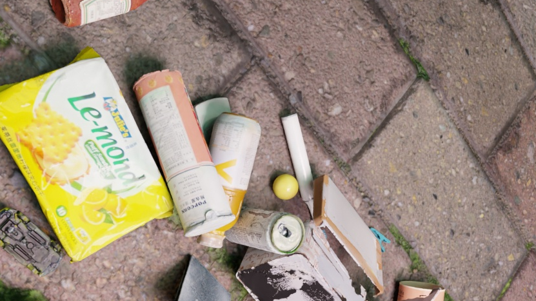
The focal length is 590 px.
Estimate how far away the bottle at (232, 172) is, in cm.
84.2
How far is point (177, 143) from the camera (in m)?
0.750
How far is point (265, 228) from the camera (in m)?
0.826
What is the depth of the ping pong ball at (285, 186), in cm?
93.4
